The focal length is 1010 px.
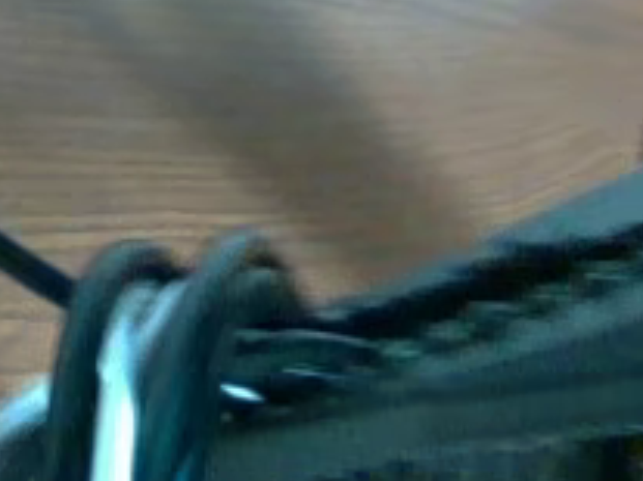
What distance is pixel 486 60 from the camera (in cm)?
60.1

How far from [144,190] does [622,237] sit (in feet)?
0.87

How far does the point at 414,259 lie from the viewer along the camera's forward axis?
1.610ft

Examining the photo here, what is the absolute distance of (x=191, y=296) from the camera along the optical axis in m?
0.12

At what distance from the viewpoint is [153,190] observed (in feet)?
1.27

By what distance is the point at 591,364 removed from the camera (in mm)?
124

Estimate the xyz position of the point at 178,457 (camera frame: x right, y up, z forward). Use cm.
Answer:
(-1.6, -2.4, 10.9)

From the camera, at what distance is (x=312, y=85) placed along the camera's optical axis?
479 millimetres

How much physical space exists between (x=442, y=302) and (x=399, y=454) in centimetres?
2.4

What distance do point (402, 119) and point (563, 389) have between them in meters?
0.41

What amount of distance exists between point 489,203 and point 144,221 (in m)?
0.23

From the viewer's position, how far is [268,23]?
47.1cm

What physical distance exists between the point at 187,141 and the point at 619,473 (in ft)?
0.98

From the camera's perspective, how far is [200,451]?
0.385 ft

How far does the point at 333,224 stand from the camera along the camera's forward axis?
0.46 meters

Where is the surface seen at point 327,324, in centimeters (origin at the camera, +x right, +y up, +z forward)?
(0.0, -1.1, 14.1)

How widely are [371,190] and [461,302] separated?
0.34m

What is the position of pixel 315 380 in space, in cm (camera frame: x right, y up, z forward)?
(-0.1, -1.8, 13.5)
